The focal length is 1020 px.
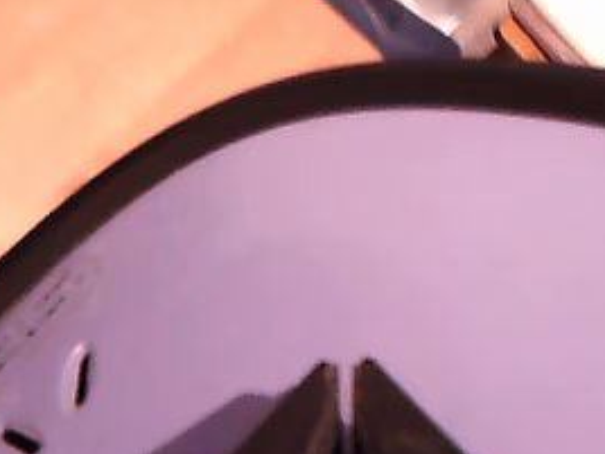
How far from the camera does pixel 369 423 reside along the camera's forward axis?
11.3cm

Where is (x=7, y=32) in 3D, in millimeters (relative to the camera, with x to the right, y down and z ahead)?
(-125, -83, 430)

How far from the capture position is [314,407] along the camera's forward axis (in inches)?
4.58

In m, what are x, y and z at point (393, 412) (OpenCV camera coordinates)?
(0.010, 0.020, 0.115)

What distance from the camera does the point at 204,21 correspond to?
18.33 inches

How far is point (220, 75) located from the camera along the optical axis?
0.46m

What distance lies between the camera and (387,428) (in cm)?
11.1

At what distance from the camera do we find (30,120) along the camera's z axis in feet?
1.38

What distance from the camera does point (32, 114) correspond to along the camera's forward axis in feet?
1.39

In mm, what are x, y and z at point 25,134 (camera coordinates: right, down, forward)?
(-114, -38, 419)

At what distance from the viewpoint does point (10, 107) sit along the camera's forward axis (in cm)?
42.1

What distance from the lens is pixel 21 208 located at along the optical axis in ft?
1.34
